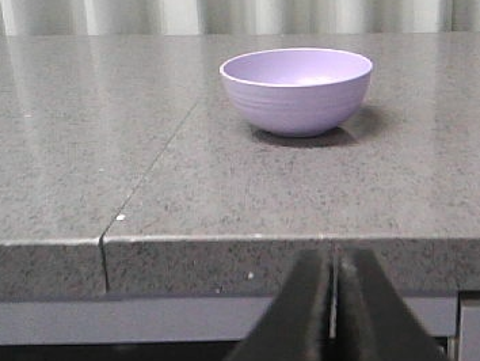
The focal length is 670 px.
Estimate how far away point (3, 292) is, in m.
0.427
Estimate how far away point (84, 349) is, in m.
0.456
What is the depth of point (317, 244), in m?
0.416
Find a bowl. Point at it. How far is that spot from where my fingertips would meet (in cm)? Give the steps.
Where the fingertips would meet: at (337, 298), depth ≈ 12.0 cm
Bowl: at (290, 91), depth ≈ 52.5 cm
Ahead = object depth − fingertip depth = 52.5 − 12.0 = 40.5 cm
Right of the fingertips ≈ -3.6 cm
Down from the fingertips ≈ -6.1 cm
Total distance = √(ahead² + right² + down²) = √(40.5² + (-3.6)² + (-6.1)²) = 41.1 cm
